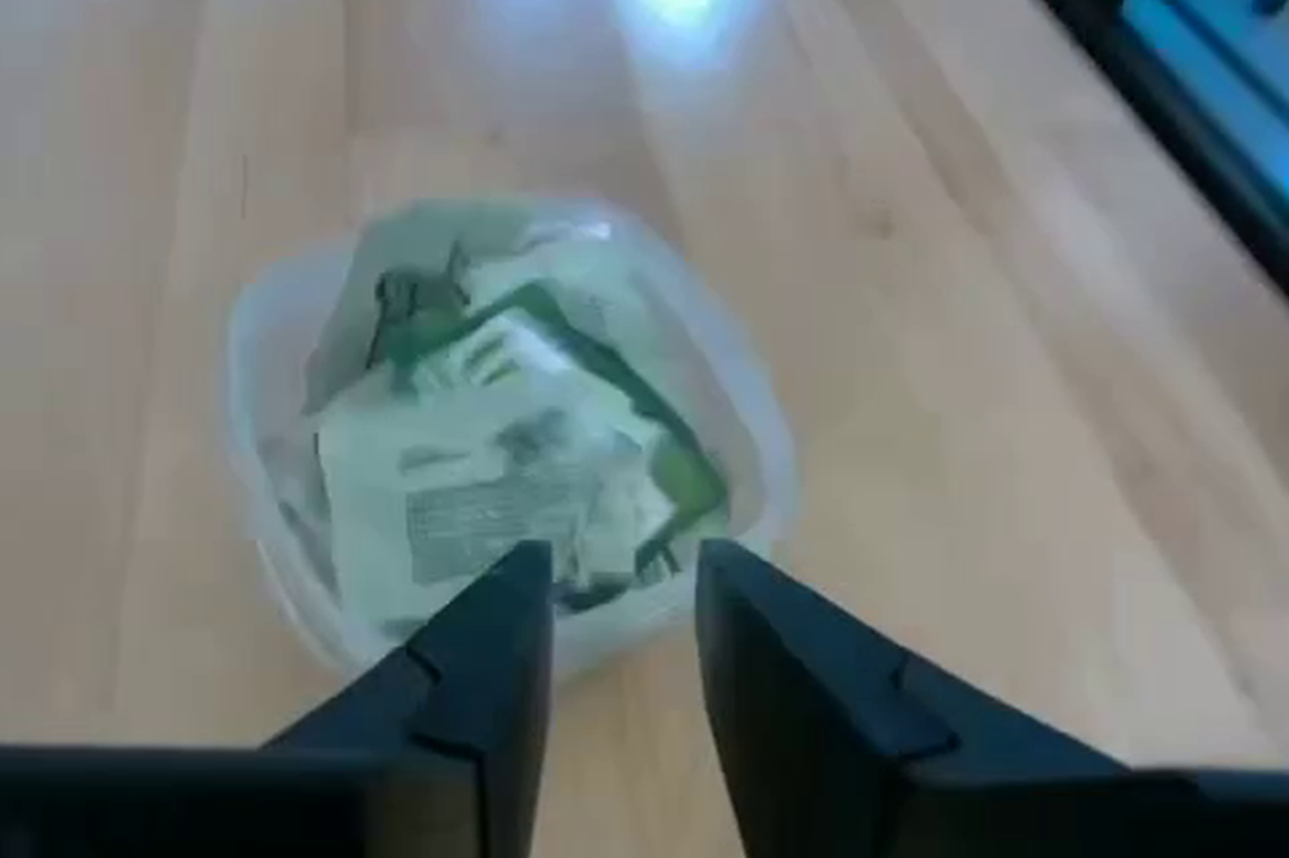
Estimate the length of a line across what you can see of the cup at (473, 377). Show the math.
Actual size ≈ 8.9 cm
Edge pixels: (397, 209), (603, 661)
Size in pixels = √((603 - 397)² + (661 - 209)²) = 497 px
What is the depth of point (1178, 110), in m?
0.309
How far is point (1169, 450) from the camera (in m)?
0.223
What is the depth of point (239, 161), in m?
0.249
